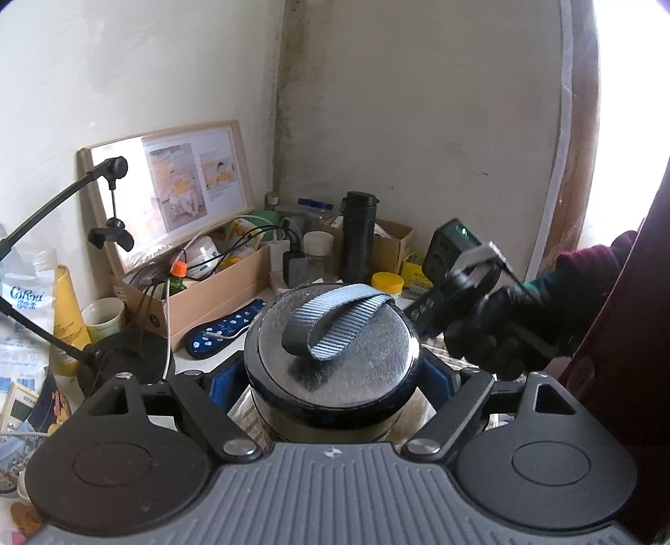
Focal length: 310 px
[INFO] closer one (the black flask near x=358, y=239, the yellow tube near x=69, y=319): yellow tube
[INFO] nearest pick (point x=583, y=304, the steel container near x=331, y=403): steel container near x=331, y=403
[INFO] distance camera to point x=135, y=155 (cm): 44.4
[INFO] viewer distance to point x=418, y=22 (cm): 53.0
[INFO] point x=334, y=134 camera distance (cm): 74.0
[INFO] d(the black flask near x=358, y=239, point x=196, y=285) (cm): 31.4
[INFO] which farther point x=196, y=285 vs point x=336, y=242: point x=336, y=242
